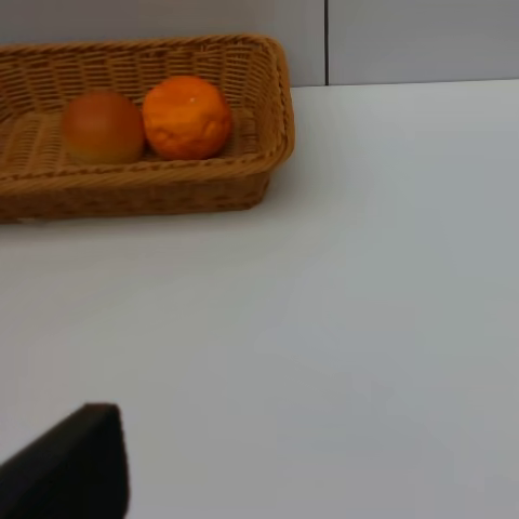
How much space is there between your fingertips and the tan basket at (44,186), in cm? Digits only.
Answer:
41.3
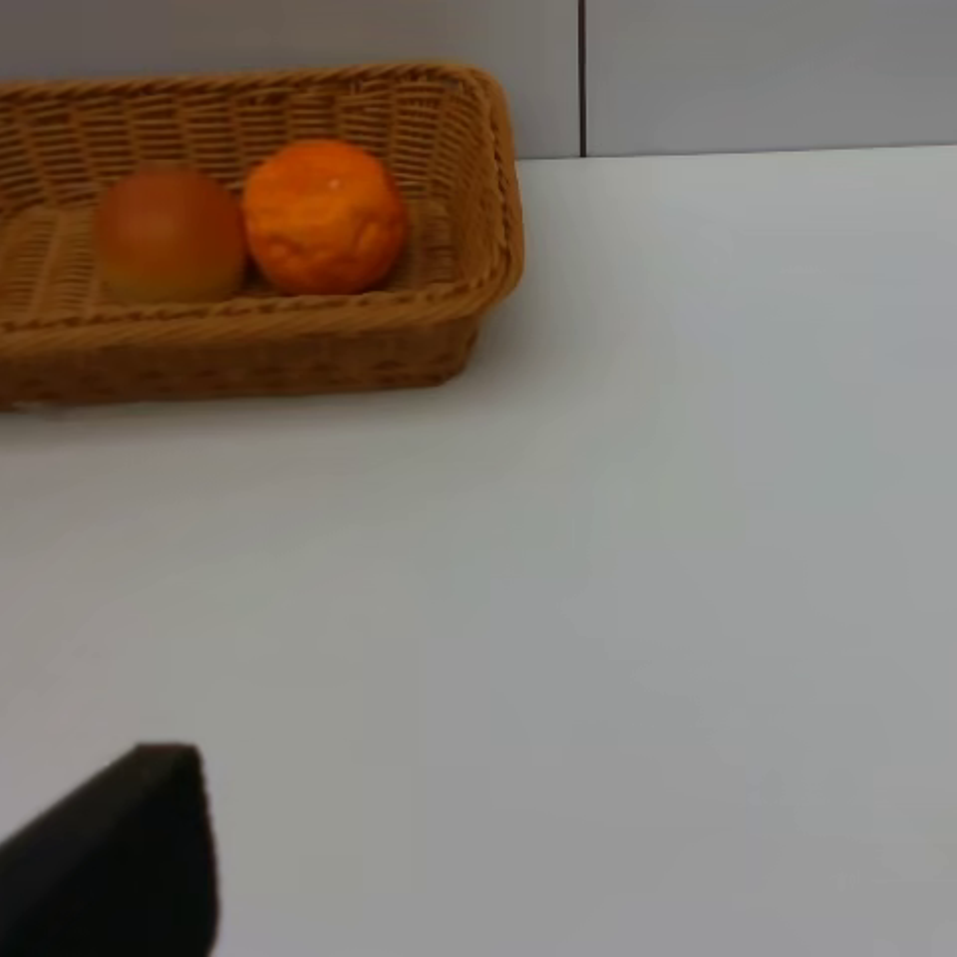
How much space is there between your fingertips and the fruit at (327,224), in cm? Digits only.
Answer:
43.9
